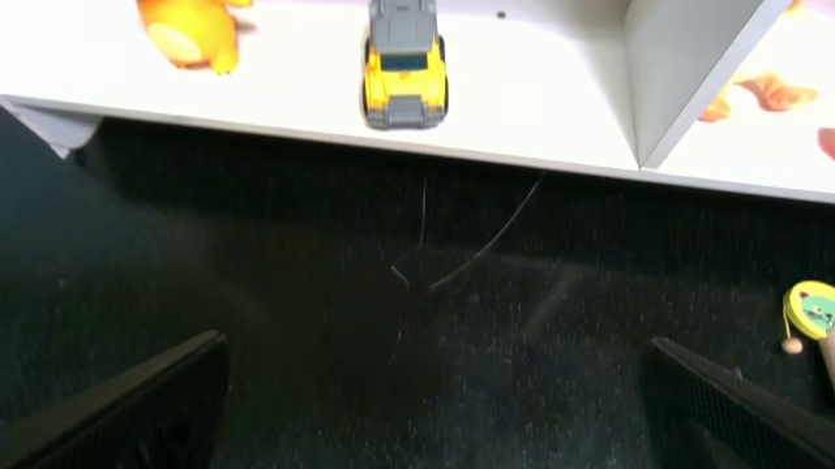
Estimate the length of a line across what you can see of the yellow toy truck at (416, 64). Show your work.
Actual size ≈ 5.5 cm
Edges: (365, 64), (445, 64)
Size in the image = 445 − 365 = 80 px
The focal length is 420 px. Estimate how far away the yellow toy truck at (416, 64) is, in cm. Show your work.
Distance from the camera = focal length × actual size ÷ size in the image = 420 × 5.5 ÷ 80 = 28.9 cm
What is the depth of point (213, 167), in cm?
43.0
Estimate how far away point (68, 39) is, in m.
0.39
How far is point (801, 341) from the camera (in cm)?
32.7
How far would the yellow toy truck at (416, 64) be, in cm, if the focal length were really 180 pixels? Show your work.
Distance from the camera = focal length × actual size ÷ size in the image = 180 × 5.5 ÷ 80 = 12.4 cm
